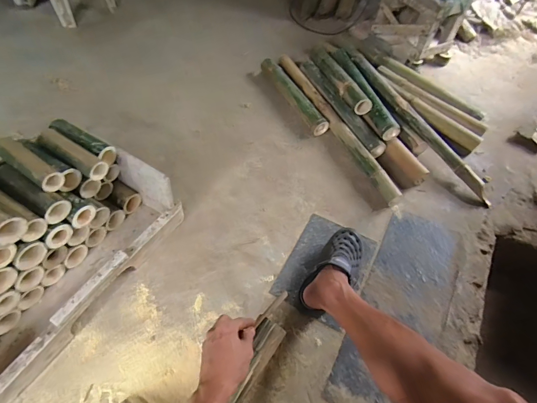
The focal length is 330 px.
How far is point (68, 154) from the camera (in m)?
0.79
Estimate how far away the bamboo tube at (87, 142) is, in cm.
86.5
